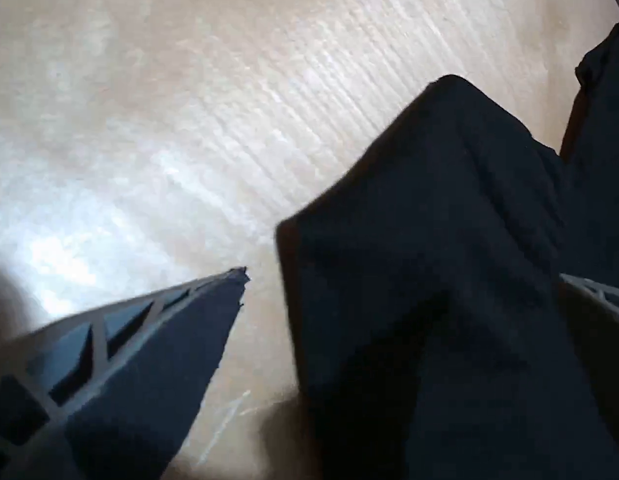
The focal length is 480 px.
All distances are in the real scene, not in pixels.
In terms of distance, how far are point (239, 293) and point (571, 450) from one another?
171 mm

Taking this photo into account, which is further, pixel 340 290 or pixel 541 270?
pixel 541 270

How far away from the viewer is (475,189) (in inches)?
6.96

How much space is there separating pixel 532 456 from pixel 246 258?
137mm

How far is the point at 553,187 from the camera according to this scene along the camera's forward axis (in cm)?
21.4

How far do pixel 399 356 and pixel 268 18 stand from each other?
11.4cm

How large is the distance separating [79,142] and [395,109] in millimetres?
108

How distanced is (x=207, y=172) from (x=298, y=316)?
1.84 inches

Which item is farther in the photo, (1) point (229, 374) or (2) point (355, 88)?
(2) point (355, 88)

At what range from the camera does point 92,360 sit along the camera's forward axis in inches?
3.19

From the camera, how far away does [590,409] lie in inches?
8.20

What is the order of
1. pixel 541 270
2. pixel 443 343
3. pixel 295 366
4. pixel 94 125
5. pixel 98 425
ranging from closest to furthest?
pixel 98 425 → pixel 94 125 → pixel 295 366 → pixel 443 343 → pixel 541 270

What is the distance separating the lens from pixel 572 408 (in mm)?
200

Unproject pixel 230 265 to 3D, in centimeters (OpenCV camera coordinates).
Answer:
(-2.1, 0.7, 13.0)

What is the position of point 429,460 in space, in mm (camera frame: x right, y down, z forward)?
(36, 69, 150)

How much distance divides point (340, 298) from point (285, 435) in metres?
0.04

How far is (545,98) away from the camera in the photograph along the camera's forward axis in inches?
9.63

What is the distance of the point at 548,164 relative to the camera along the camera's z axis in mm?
216

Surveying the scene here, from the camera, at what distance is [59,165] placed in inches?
4.33

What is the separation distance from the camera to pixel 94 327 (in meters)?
0.09

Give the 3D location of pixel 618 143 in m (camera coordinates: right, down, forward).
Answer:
(0.202, -0.059, 0.277)

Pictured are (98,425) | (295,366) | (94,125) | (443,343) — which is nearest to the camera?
(98,425)

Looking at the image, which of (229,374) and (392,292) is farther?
(392,292)
